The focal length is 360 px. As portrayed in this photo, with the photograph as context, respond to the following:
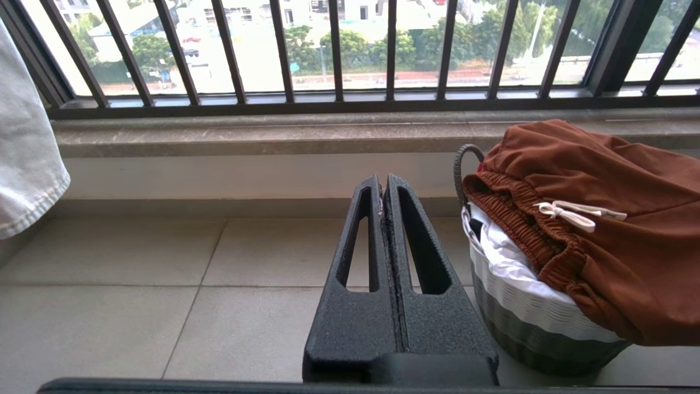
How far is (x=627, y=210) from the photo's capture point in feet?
1.648

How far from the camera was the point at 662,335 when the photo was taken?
1.410ft

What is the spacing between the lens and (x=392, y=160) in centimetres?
90.8

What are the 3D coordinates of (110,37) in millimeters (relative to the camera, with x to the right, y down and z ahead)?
(-590, -398, 853)

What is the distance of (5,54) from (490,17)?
86.5 centimetres

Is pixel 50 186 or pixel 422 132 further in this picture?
pixel 422 132

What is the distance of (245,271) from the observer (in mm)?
937

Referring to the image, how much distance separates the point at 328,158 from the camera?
2.992 feet

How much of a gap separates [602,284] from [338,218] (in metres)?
0.712

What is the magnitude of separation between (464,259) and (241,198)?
643 mm

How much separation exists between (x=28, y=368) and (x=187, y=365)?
35.9 cm

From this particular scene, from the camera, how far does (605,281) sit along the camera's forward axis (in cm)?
44.3

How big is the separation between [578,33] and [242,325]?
103.6 centimetres

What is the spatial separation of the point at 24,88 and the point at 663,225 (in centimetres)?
90.8

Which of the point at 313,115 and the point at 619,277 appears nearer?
the point at 619,277

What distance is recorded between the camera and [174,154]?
91.5 centimetres

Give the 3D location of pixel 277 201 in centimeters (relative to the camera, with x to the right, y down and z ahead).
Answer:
(-21.8, -0.1, 102.9)

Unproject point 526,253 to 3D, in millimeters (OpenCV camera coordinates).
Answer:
(245, 73, 502)

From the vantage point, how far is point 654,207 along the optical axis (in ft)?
1.642

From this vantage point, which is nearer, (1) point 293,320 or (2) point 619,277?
(2) point 619,277

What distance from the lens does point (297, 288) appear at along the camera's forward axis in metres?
0.892
